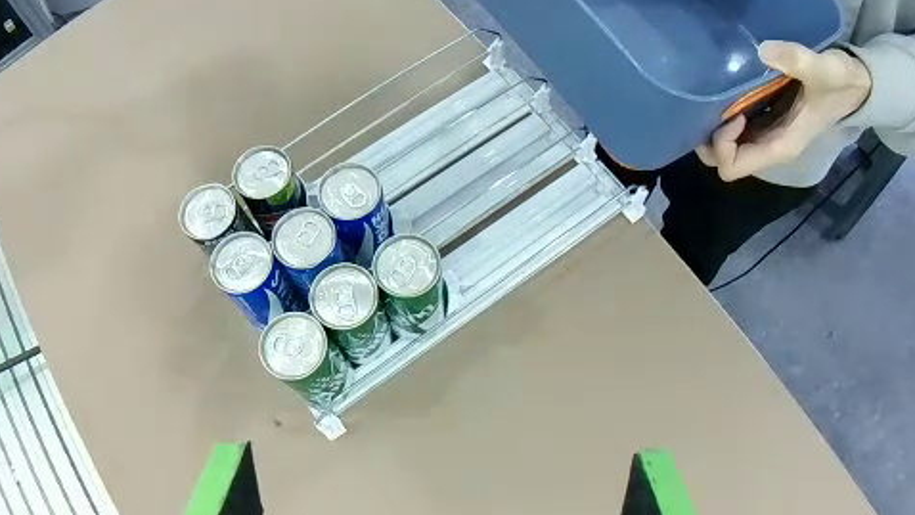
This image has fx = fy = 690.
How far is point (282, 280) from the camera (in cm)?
54.9
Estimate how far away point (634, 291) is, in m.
0.646
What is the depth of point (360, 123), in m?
0.726
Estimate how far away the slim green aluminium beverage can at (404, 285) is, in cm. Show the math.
Physical size ≈ 4.4 cm
Edges: (384, 293), (440, 273)
Size in pixels = √((440 − 384)² + (293 − 273)²) = 59 px
Depth = focal length × physical size ÷ size in pixels = 690 × 4.4 ÷ 59 = 51.5 cm
